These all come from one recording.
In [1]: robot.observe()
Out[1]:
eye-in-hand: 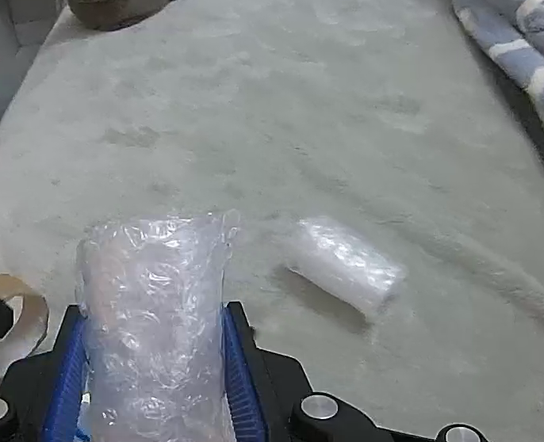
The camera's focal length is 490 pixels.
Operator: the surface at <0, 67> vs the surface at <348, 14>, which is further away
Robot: The surface at <0, 67> sits farther back.
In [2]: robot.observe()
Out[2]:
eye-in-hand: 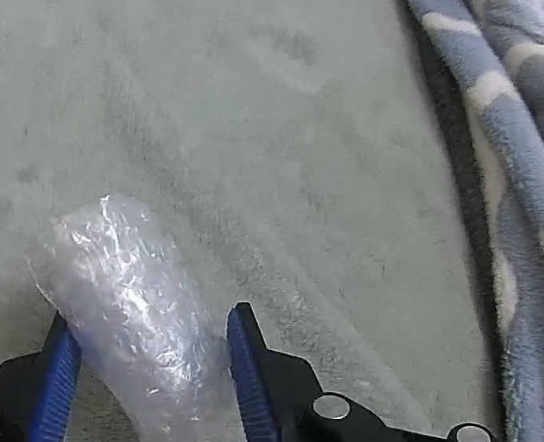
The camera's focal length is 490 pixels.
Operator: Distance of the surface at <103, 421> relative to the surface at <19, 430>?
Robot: It comes to 66 millimetres.
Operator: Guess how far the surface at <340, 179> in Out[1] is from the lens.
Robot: About 332 millimetres.
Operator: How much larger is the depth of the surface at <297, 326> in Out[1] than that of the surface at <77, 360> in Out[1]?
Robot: Close to 151 millimetres.
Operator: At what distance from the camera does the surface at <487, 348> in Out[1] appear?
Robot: 232 millimetres or so.
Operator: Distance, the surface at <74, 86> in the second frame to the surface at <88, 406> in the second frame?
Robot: Roughly 133 millimetres.
